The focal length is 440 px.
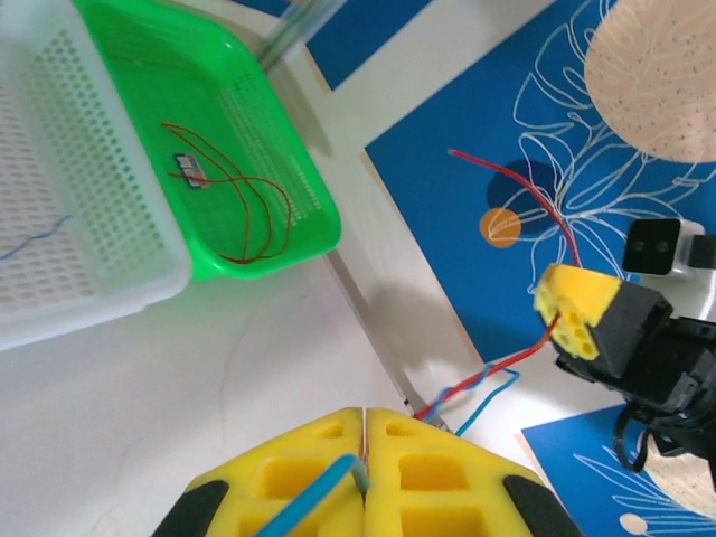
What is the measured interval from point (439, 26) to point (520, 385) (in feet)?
1.87

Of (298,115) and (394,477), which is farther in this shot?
(298,115)

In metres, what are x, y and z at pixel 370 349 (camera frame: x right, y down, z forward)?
(0.020, 0.135, 0.729)

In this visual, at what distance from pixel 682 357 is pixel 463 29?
54.2 cm

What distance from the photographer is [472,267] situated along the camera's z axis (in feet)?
2.31

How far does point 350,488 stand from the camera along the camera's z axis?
0.06 metres

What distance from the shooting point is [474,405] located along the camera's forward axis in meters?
0.76

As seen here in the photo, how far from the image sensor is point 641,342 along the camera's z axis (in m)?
0.28

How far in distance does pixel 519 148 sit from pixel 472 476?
2.092 ft

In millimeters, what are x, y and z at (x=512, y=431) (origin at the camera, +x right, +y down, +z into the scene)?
(260, 275, 737)

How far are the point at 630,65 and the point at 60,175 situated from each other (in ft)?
2.21

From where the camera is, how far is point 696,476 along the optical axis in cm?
60.8

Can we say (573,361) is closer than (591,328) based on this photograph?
No

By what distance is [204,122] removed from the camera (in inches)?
25.80

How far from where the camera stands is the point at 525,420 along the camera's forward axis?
0.72m

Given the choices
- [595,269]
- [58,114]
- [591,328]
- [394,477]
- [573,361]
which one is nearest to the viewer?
[394,477]

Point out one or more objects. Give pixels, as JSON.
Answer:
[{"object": "twist", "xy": [476, 383]}, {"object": "blue cable", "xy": [309, 495]}]

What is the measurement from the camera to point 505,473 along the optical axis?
0.213ft
